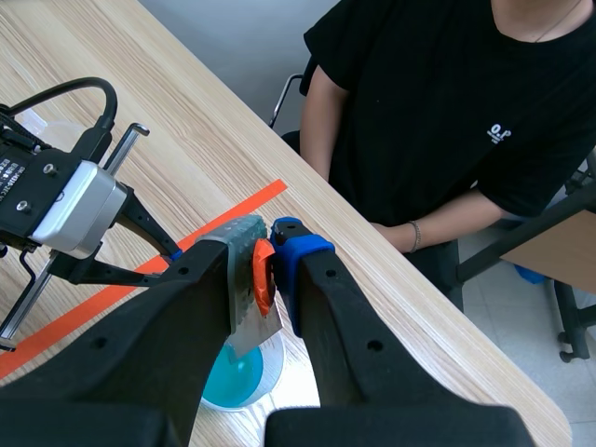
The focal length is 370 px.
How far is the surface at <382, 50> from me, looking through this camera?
About 62.8 cm.
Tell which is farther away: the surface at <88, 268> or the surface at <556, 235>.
The surface at <556, 235>.
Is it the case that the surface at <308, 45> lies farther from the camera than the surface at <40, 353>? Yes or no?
Yes.
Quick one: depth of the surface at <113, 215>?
About 22.5 cm.
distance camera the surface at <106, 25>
About 60.1 cm.
